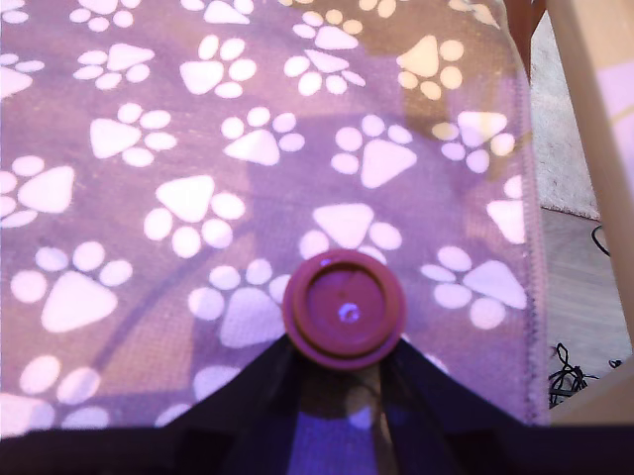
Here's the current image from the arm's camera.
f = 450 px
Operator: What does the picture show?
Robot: A dark gripper is at a round reddish-pink object with a raised rim, above a purple cloth covered in pale paw prints.
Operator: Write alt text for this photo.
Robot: A round reddish object at a robot gripper over a paw-print cloth.
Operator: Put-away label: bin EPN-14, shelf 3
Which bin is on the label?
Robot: The label gives bin EPN-14.
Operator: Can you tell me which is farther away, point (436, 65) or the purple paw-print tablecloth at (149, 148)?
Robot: point (436, 65)
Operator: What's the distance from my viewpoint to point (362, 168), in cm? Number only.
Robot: 17
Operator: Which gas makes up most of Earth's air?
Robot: Nitrogen
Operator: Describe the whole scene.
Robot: A purple cloth with a pale paw-print pattern fills most of the view, lit unevenly with purple and yellowish light. A round reddish object with a raised rim sits at the dark gripper fingers near the bottom. To the right, past the cloth's edge, there is a pale beam-like surface, with a light floor and some dark cables visible below.
